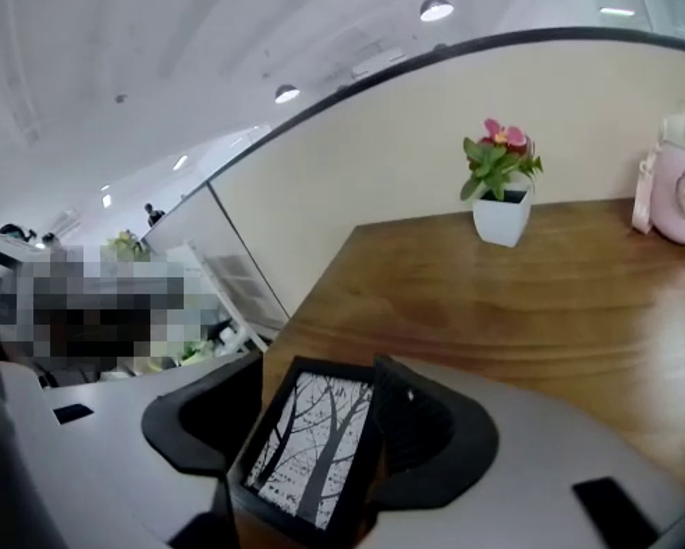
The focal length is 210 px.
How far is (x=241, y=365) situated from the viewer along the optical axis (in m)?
0.079

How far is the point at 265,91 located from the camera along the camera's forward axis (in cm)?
347.0

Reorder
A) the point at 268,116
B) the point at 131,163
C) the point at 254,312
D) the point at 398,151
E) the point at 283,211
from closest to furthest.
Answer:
1. the point at 398,151
2. the point at 283,211
3. the point at 254,312
4. the point at 131,163
5. the point at 268,116

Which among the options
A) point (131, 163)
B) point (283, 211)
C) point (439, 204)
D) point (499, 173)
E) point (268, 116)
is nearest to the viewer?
point (499, 173)

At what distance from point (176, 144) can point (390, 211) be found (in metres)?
4.868

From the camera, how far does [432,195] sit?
366mm

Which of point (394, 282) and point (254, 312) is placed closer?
point (394, 282)

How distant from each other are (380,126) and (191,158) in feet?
17.570

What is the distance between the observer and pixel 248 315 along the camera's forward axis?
1.290m

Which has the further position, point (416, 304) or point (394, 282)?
point (394, 282)

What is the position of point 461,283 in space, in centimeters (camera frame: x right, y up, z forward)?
(14.4, -1.3, 24.2)

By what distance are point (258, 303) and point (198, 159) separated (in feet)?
15.852

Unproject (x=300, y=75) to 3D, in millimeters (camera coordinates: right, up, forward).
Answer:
(-860, 4595, 3584)

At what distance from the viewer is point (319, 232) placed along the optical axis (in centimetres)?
54.5

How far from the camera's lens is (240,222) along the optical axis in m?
0.671

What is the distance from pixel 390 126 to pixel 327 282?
11.47 inches

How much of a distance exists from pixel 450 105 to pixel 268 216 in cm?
52.9

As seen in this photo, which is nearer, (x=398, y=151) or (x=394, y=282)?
(x=394, y=282)

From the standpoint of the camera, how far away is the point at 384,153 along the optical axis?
0.350m

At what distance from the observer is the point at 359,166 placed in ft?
1.263

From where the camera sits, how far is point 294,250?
639 mm

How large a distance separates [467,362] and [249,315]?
52.02 inches

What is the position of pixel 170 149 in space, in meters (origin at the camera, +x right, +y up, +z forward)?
(-3.390, 2.448, 2.917)
